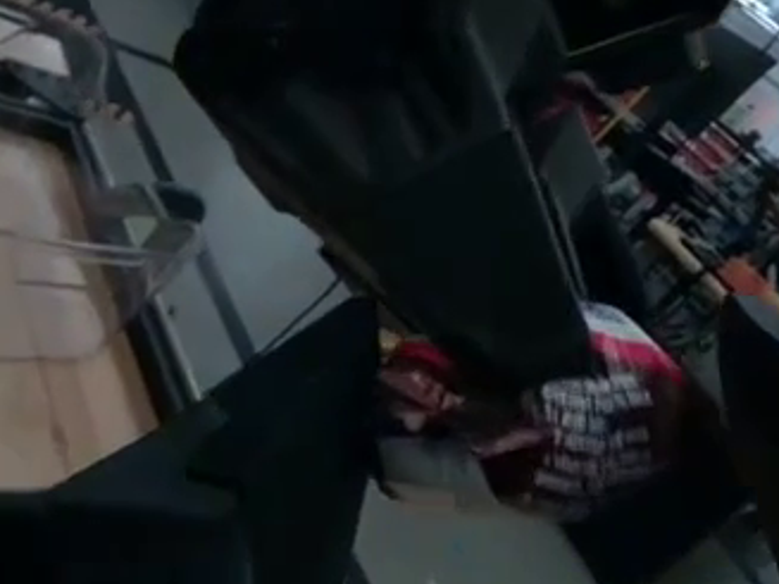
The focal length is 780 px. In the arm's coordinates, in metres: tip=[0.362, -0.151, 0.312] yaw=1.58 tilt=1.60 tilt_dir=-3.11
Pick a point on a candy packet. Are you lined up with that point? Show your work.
Candy packet: at (584, 418)
Where the gripper would land if it went straight down: (534, 328)
Gap right in the picture ≈ 0.008 m
Gap up in the picture ≈ -0.011 m
Picture right, in the arm's axes = (cos(yaw), sin(yaw)) = (cos(1.58), sin(1.58)) = (-0.009, 1.000)
Picture up, in the arm's axes = (-sin(yaw), cos(yaw)) = (-1.000, -0.009)
Move = gap right × picture right + gap up × picture up = 0.008 × (-0.009, 1.000) + (-0.011) × (-1.000, -0.009) = (0.011, 0.008) m
Target = tip + move = (0.362, -0.151) + (0.011, 0.008) = (0.373, -0.143) m
Distance to move = √(0.011² + 0.008²) = 0.014 m
Lined up (within 0.02 m)? 0.014 < 0.02, so yes
